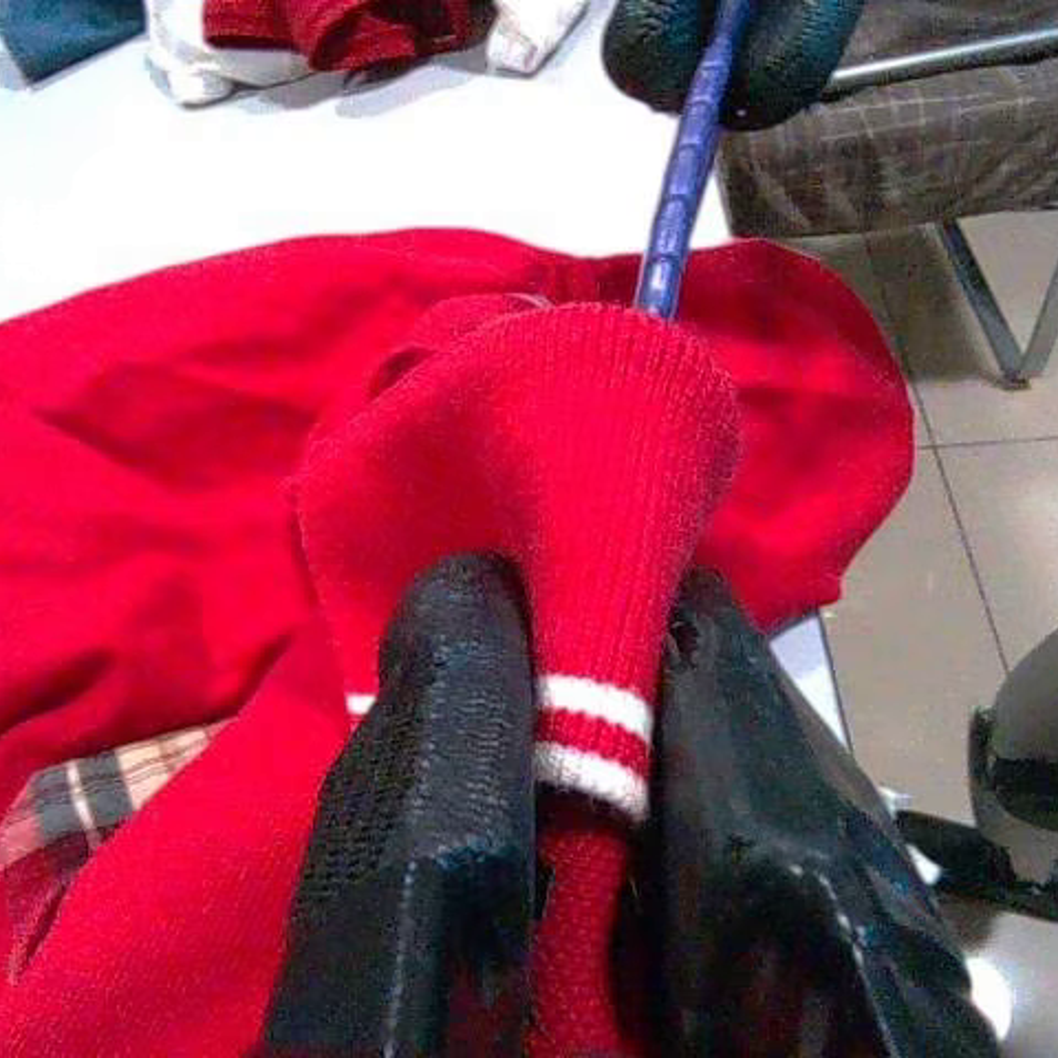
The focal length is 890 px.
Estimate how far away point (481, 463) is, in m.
0.085
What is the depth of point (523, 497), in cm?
7.6
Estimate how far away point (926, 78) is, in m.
0.823
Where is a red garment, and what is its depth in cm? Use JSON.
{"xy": [340, 34], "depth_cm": 45.2}
